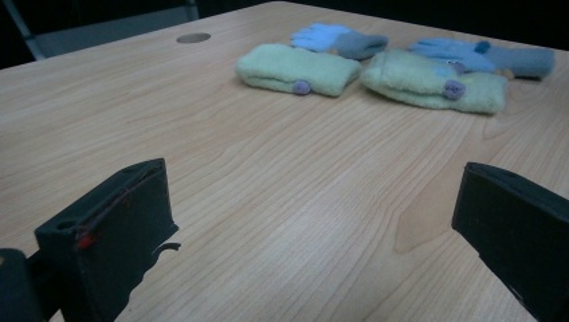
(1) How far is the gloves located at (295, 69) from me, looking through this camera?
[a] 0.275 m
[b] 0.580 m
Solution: a
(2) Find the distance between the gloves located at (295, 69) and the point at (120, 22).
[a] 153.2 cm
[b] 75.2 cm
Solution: a
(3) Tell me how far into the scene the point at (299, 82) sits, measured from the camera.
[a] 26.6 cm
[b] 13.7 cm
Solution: a
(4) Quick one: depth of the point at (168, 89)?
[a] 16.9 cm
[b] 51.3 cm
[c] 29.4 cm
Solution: c
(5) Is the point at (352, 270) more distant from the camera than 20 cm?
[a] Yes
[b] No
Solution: b
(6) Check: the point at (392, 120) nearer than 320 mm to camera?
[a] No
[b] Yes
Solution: b
